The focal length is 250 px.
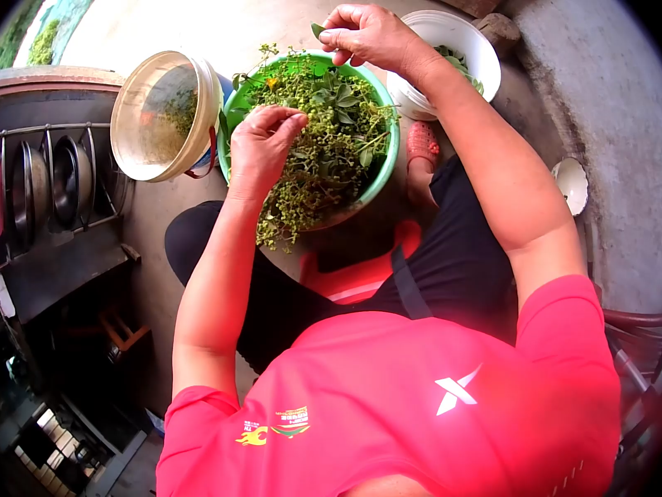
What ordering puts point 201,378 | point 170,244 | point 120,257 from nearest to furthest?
point 201,378
point 170,244
point 120,257

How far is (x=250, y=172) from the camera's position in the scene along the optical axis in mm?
256

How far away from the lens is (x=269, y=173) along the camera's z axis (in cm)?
26.9

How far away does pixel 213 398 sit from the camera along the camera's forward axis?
207mm

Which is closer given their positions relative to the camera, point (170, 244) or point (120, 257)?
point (170, 244)

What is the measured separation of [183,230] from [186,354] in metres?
0.20

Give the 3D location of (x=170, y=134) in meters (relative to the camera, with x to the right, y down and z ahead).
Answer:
(-0.476, -0.346, 0.593)

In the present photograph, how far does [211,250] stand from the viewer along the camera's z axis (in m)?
0.27

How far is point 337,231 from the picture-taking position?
818mm

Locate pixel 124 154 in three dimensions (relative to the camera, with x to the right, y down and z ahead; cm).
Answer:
(-50.1, -23.5, 43.4)

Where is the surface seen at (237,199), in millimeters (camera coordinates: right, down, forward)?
(-103, -55, 265)

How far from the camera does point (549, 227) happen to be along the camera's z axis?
0.582ft

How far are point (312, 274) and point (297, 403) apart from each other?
46.7 centimetres

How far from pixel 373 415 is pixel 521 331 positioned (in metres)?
0.15

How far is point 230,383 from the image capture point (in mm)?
251

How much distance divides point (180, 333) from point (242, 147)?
0.24 meters

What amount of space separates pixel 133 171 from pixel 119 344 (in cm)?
90.6

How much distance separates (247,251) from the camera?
0.29 metres

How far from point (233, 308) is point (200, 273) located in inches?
2.30

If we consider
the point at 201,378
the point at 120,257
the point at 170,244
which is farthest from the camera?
the point at 120,257

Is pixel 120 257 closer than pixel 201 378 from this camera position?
No

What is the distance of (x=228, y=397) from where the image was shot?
0.22 meters
